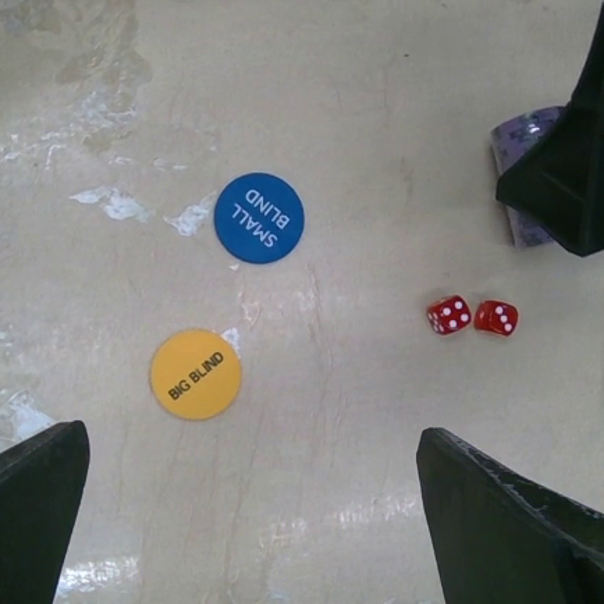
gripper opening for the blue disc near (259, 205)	5 cm
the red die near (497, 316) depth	33 cm
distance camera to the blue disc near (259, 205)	32 cm
